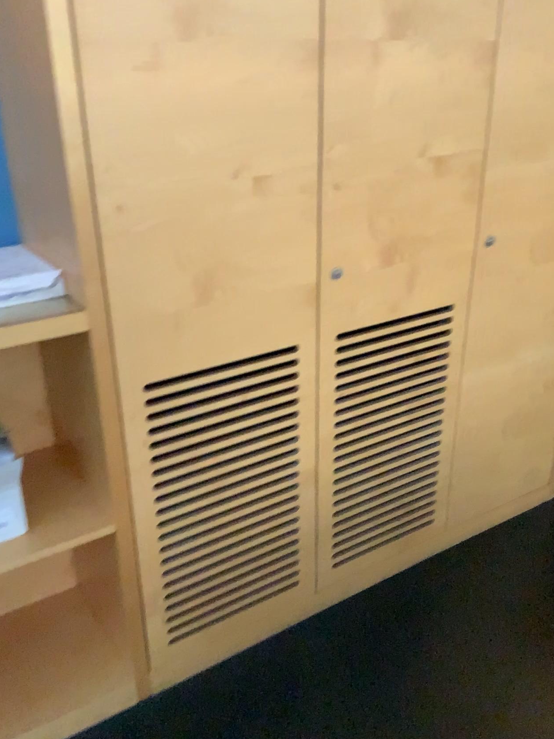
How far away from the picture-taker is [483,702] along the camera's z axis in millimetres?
1811

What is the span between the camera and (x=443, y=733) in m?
1.73

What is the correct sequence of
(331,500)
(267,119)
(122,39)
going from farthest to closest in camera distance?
(331,500)
(267,119)
(122,39)

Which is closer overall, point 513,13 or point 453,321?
point 513,13

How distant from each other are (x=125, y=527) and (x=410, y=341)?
0.91 metres

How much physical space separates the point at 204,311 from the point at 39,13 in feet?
2.14

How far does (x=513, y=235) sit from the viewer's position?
204 centimetres

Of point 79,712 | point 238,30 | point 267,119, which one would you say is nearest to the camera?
point 238,30

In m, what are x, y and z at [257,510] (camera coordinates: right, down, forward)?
(-0.05, 0.37, 1.87)

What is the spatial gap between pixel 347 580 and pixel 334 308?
0.89 meters

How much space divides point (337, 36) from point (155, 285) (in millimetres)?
655

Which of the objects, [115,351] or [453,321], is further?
[453,321]

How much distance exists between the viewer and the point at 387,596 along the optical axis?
2.17 m

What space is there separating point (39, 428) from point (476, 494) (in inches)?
56.3

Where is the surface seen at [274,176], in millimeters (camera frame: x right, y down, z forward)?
(-5, -423, 1550)

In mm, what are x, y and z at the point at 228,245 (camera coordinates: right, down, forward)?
(-106, -270, 1546)

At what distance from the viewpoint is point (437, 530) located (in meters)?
2.34

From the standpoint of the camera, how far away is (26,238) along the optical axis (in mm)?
1723

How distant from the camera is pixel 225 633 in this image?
195 cm

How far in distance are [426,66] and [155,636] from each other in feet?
5.09

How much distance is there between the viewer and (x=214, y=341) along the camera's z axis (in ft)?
5.31

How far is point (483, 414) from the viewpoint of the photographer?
2266mm
